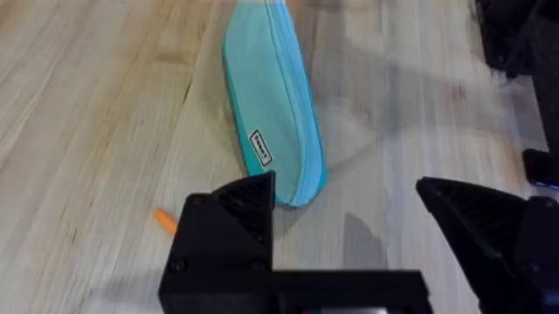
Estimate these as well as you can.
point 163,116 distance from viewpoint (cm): 34
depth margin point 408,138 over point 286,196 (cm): 9
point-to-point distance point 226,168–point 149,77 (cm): 14
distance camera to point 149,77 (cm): 35
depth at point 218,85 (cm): 36
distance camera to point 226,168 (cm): 32
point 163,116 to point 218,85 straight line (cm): 7
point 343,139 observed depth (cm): 36
